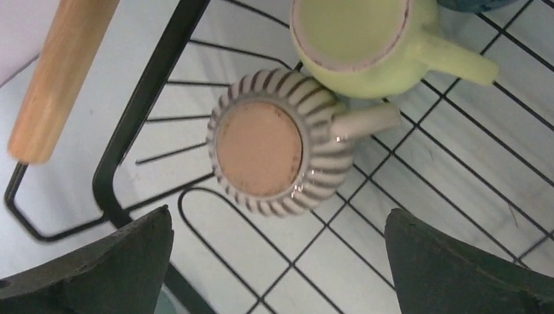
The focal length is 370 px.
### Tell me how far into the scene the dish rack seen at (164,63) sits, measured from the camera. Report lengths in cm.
About 19.3 centimetres.

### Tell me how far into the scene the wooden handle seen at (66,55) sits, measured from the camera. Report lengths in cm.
About 15.3 centimetres.

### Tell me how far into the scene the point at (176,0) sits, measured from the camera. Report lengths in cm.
About 35.3 centimetres.

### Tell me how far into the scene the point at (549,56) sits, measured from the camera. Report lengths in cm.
About 23.5 centimetres.

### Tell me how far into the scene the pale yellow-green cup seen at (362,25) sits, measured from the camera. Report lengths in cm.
About 17.1 centimetres.

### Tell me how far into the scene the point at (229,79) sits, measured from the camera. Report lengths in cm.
About 34.3 centimetres.

